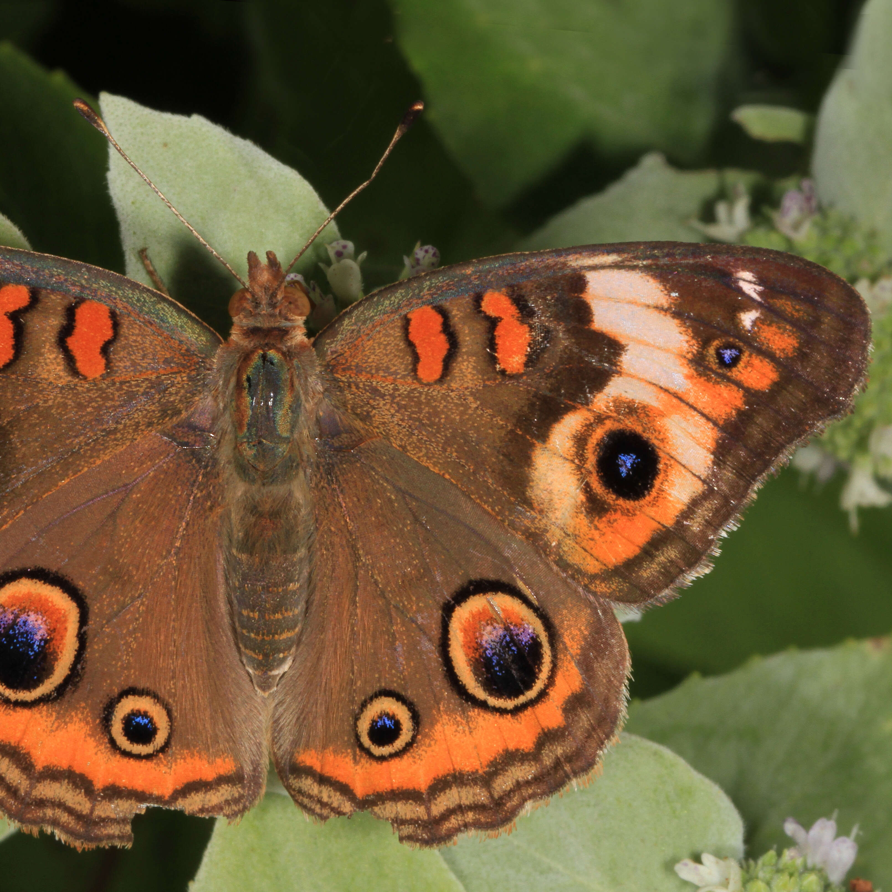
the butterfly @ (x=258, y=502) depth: 8.0 centimetres
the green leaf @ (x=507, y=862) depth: 8.0 centimetres
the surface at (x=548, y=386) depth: 7.5 centimetres
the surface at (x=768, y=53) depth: 10.4 centimetres
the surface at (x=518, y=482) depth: 7.6 centimetres
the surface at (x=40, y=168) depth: 9.5 centimetres
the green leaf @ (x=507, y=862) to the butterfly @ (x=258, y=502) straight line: 2.0 centimetres
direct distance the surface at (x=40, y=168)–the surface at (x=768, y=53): 4.5 centimetres
